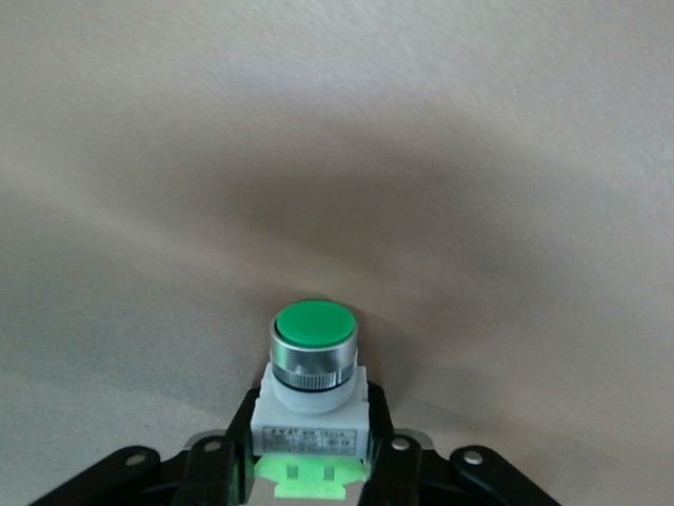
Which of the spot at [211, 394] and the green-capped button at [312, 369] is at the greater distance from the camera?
Farther: the spot at [211, 394]
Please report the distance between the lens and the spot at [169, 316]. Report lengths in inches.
I'd say 5.6 in.
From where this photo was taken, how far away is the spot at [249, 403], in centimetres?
Depth: 14.6 cm.
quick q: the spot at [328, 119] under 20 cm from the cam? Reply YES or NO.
YES
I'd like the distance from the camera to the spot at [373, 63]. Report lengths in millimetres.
Maybe 109 mm.
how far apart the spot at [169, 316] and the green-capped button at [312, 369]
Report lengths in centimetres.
Looks like 5.8 cm.
